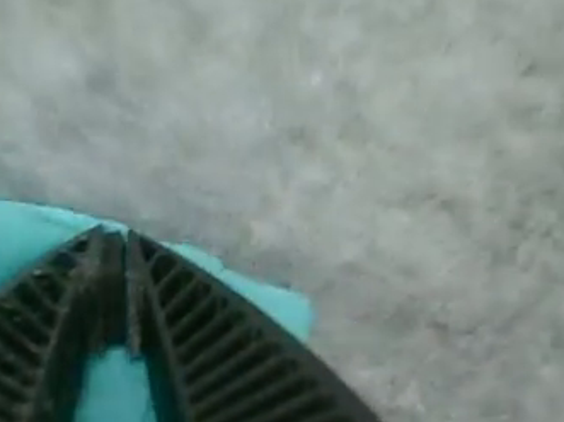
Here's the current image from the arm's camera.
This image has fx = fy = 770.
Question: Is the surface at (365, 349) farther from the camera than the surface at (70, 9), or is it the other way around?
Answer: The surface at (365, 349)

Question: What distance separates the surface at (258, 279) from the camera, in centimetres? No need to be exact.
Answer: About 13 cm

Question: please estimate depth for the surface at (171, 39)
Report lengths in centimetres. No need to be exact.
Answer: About 12 cm

